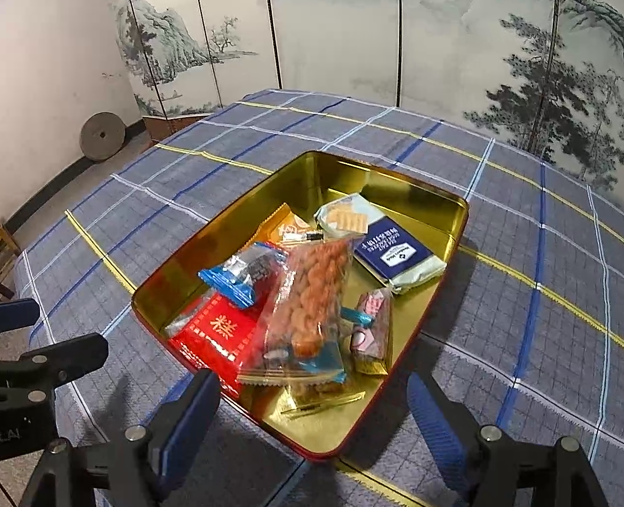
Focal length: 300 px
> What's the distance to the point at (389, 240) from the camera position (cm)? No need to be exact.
25
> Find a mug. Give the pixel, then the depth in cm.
mug not found
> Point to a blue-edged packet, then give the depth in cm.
(240, 274), 18 cm
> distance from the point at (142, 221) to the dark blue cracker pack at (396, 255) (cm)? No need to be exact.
30
